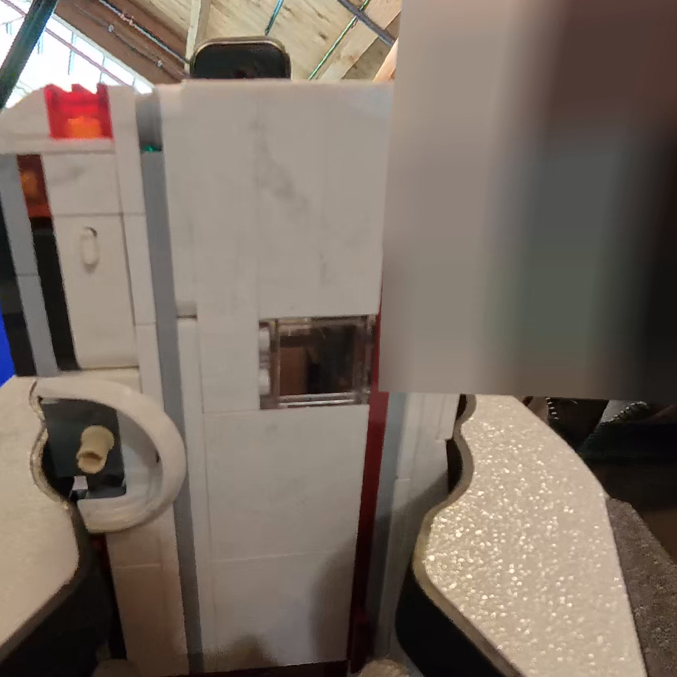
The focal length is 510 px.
If I'm looking through this camera, how far away is the surface at column 158, row 333?
A. 0.078 m B. 0.156 m
A.

Tell me how far into the scene the surface at column 154, row 595 sits, measured from the camera.
A. 0.090 m B. 0.193 m C. 0.416 m
A.

i need the depth for the surface at column 257, row 603
A. 0.096 m B. 0.169 m
A.

From the camera, how far is the surface at column 95, row 521?
A. 0.081 m B. 0.055 m C. 0.038 m
A.

distance the surface at column 95, row 521 and the surface at column 257, row 603
A. 0.016 m B. 0.037 m C. 0.024 m
B.

From this vantage point, how far off is the surface at column 141, row 533?
A. 0.178 m B. 0.020 m C. 0.041 m D. 0.086 m
D.

Identify the one closer to the camera: the surface at column 383, row 613 or the surface at column 596, row 568.
A. the surface at column 596, row 568 B. the surface at column 383, row 613
A.

Find the real distance, not the image one, between the surface at column 141, row 533 and the surface at column 596, row 568.
A. 0.073 m B. 0.137 m C. 0.038 m
A.

